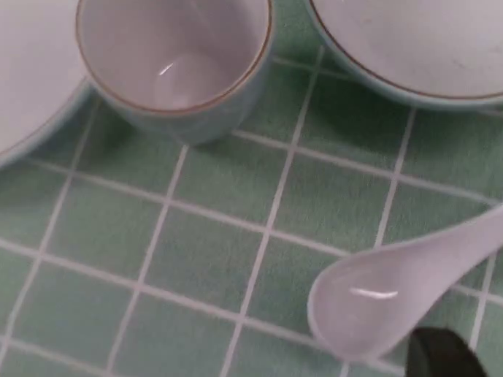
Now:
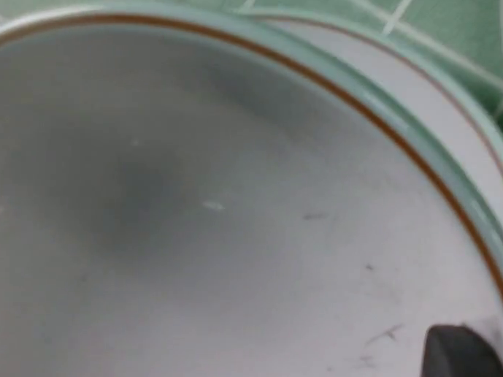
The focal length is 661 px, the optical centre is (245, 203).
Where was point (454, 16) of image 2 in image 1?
out of view
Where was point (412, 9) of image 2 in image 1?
out of view
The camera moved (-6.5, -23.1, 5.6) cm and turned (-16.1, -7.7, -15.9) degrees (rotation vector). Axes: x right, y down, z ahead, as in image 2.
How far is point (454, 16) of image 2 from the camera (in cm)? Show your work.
Same point in image 1: out of view, so can't triangulate
Depth by eye ~ 23.2 cm
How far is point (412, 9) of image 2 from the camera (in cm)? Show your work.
Same point in image 1: out of view, so can't triangulate
Depth by eye ~ 23.5 cm
